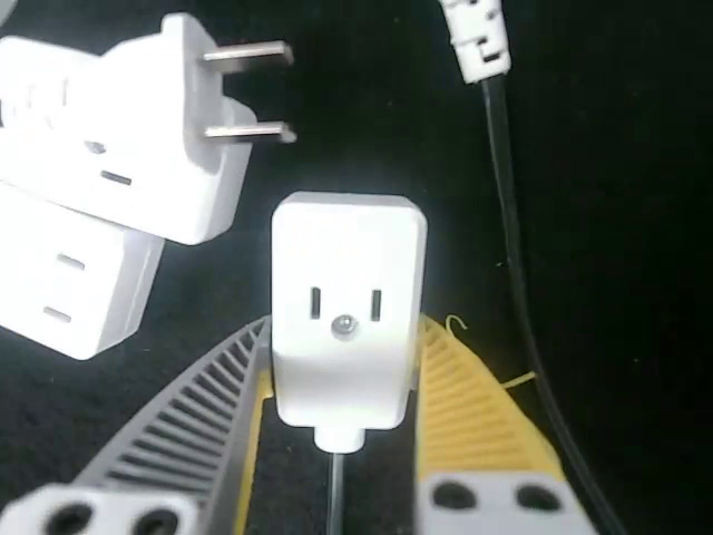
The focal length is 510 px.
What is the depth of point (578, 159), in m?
0.115
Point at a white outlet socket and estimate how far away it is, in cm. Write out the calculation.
Pixel: (347, 268)
Endpoints: (272, 361), (417, 367)
Apparent span = sqrt((417 - 272)^2 + (367 - 361)^2) = 145 px
Actual span ≈ 3.3 cm
Depth = focal length * actual span / apparent span = 510 * 3.3 / 145 = 11.6 cm
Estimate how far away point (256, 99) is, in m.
0.121
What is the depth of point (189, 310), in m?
0.134
